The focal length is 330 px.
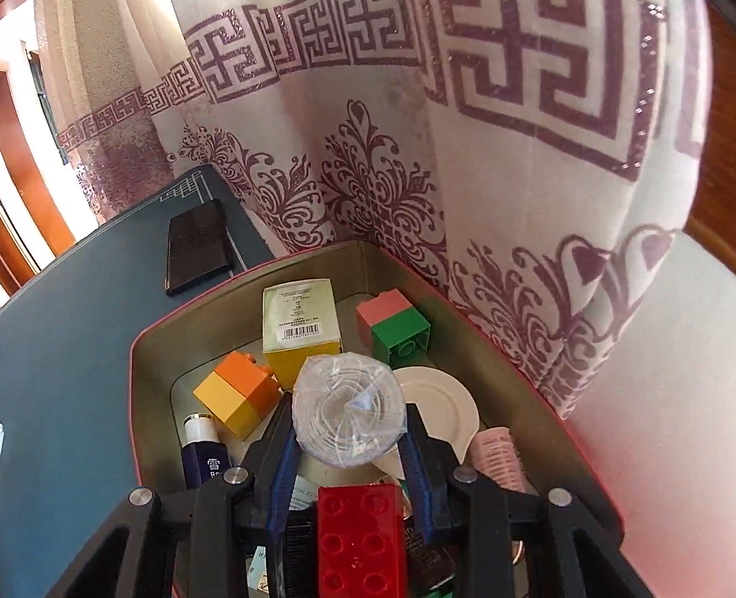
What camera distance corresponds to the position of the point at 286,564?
9.7 centimetres

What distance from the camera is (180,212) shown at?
41.0 centimetres

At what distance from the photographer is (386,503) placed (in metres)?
0.10

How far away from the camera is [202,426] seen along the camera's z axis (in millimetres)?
159

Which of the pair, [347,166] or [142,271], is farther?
[142,271]

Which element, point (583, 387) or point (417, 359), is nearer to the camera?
point (583, 387)

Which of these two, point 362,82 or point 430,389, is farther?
point 430,389

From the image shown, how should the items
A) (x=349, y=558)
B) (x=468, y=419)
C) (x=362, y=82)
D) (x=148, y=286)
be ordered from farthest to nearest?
1. (x=148, y=286)
2. (x=468, y=419)
3. (x=362, y=82)
4. (x=349, y=558)

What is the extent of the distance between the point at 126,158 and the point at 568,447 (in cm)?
70.1

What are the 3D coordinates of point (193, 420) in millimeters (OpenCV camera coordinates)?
(-102, 69, 161)

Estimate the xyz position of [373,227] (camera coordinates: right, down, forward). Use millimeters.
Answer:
(4, -48, 214)

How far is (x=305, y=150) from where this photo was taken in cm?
17.5

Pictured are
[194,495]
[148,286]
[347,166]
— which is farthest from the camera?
[148,286]

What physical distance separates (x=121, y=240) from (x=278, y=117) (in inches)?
15.86

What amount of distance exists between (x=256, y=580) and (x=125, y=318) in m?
0.29

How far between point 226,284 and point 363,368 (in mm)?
134

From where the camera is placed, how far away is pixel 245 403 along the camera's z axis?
0.541 ft

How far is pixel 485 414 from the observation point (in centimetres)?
17.7

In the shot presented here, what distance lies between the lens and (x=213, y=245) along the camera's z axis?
0.32m

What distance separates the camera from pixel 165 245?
1.160 ft

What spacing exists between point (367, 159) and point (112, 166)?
21.61 inches

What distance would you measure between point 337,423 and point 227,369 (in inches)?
4.41

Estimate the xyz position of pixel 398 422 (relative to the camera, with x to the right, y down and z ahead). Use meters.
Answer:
(0.010, 0.037, 0.093)
